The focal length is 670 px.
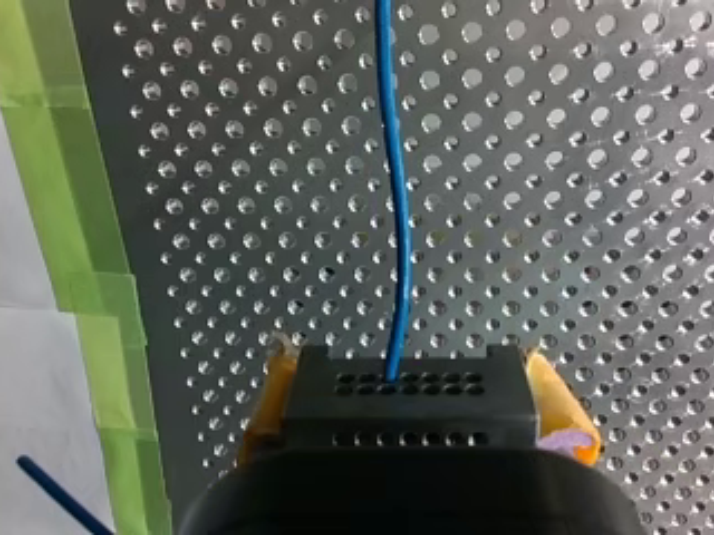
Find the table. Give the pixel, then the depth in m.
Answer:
(645,224), 0.329 m

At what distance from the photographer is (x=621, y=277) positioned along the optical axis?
34.1 centimetres

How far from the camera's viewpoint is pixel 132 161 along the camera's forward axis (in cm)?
36.5

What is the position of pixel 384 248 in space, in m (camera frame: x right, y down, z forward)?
(0.015, -0.010, 0.358)

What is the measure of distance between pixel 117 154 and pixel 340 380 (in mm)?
287

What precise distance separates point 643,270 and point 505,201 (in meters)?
0.080

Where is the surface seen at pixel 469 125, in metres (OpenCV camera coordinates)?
(0.055, -0.069, 0.328)

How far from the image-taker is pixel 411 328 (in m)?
0.374

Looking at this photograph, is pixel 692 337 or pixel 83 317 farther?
pixel 83 317

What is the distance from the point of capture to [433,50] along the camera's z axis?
1.038 feet

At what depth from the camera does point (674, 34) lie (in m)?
0.295

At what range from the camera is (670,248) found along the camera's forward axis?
0.331m

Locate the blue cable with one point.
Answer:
[402,224]

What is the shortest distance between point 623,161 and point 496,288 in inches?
3.60

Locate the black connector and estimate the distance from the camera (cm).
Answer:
(407, 413), 10.7 cm

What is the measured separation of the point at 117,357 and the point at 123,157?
0.414 ft

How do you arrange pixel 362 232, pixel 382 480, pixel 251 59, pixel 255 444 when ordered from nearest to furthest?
pixel 382 480 < pixel 255 444 < pixel 251 59 < pixel 362 232

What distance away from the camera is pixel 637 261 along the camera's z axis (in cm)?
33.6

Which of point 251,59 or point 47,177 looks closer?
point 251,59

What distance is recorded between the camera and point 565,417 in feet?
0.376
